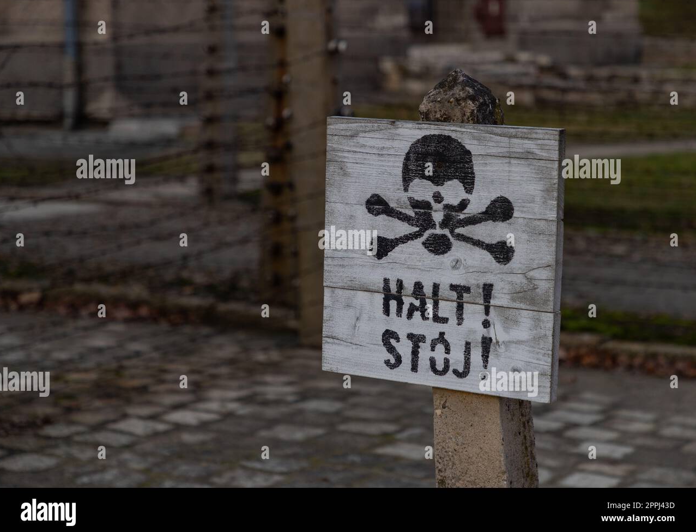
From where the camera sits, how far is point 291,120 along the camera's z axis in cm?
677

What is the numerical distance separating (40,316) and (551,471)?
4.24 metres

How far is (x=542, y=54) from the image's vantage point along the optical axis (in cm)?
2367

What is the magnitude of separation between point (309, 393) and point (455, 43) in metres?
21.6

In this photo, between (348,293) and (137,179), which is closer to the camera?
(348,293)

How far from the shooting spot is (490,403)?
2719mm

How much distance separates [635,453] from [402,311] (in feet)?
8.80

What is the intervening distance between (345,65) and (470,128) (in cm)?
2083

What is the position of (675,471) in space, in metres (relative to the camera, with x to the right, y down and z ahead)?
(1.47, 0.93, 4.70)

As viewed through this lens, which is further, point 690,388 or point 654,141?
point 654,141

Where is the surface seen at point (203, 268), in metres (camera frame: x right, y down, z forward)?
(-1.22, 0.03, 8.82)

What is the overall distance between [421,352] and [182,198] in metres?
9.55

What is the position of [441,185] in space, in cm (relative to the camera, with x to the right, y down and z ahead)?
(24, -20, 265)

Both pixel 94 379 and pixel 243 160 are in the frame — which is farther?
pixel 243 160

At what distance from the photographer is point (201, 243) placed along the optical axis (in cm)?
991

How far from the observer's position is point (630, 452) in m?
4.98

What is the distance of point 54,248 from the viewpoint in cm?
959

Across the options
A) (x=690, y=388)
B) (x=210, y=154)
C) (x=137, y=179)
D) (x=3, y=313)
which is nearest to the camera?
(x=690, y=388)

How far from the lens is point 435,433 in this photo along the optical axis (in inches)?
112

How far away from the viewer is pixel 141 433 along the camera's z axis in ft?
16.7

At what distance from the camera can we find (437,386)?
271 cm

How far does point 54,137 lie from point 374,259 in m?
14.7

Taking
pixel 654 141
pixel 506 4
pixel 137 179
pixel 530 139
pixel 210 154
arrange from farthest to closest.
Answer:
1. pixel 506 4
2. pixel 654 141
3. pixel 137 179
4. pixel 210 154
5. pixel 530 139
